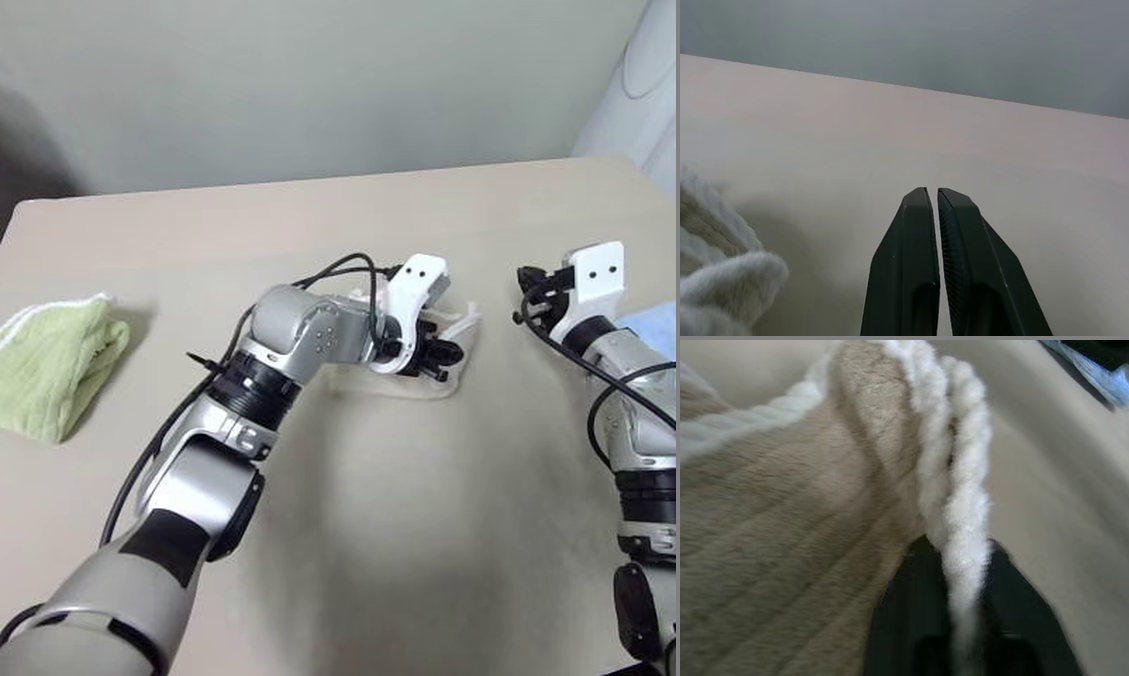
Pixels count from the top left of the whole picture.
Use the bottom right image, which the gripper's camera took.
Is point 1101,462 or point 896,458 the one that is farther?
point 1101,462

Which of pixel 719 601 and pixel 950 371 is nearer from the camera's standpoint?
pixel 719 601

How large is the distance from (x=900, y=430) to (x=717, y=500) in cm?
5.2

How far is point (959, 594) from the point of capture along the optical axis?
62mm

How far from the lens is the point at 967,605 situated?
0.205 feet

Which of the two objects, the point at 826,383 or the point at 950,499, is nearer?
the point at 950,499

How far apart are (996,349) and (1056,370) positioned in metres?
0.07

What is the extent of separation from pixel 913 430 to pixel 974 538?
4.5 centimetres

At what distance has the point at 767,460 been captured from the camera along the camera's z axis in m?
0.09

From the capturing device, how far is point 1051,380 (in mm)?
280

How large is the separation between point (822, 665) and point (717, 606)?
2.5 centimetres

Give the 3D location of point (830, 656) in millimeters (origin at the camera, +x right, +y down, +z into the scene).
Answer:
(-16, 32, 69)

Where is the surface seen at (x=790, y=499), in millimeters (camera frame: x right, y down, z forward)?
(-29, -2, 85)

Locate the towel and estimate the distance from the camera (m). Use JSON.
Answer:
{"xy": [774, 565], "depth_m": 0.075}

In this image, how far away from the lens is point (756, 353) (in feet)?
0.46

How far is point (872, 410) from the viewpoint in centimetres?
10.0

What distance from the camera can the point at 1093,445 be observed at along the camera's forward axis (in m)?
0.26

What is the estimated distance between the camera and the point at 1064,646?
5.6 cm
